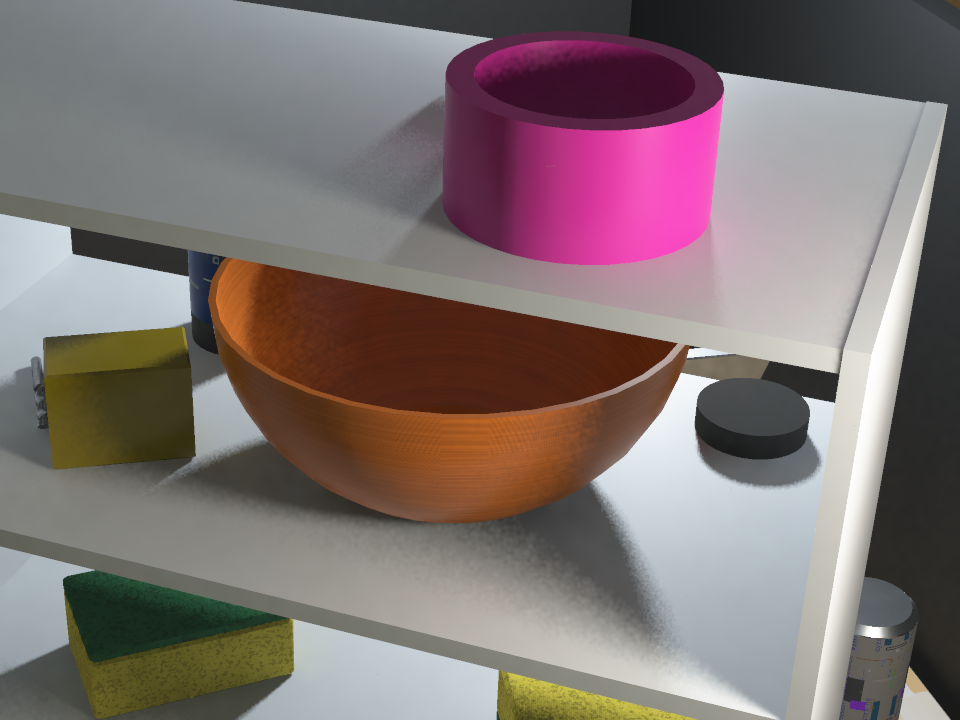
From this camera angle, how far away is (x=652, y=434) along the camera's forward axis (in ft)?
2.546

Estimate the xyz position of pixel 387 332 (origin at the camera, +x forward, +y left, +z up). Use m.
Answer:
(0.795, 0.042, 0.012)

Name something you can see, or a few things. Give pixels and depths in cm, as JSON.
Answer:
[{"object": "sponge", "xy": [166, 643], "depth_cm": 81.4}, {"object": "block", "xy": [119, 397], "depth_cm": 72.4}]

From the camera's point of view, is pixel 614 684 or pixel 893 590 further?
pixel 893 590

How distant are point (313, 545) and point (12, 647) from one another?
246mm

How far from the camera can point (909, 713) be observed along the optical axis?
108.6 cm

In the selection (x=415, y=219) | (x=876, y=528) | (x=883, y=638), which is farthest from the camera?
(x=876, y=528)

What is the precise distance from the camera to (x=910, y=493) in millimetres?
1126

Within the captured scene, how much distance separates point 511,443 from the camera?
63.5 cm

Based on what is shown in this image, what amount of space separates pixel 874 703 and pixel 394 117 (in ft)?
1.529

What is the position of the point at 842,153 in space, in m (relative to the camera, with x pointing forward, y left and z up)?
(0.677, -0.140, 0.080)

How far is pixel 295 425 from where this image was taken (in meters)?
0.652

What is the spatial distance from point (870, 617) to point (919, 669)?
0.213m

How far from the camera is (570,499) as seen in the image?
72.9 centimetres

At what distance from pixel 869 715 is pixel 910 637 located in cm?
5.2

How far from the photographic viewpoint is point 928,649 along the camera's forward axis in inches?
44.32

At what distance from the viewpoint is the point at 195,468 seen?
0.740 m

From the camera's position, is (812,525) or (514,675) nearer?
(812,525)
